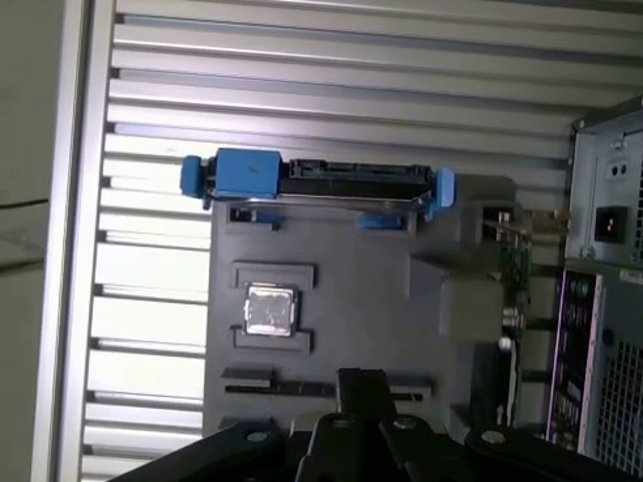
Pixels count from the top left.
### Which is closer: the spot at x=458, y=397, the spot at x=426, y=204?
Looks like the spot at x=426, y=204.

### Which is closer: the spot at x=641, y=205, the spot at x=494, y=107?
Looks like the spot at x=641, y=205.

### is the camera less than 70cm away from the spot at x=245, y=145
Yes

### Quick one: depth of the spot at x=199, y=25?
Estimated at 37.0cm.

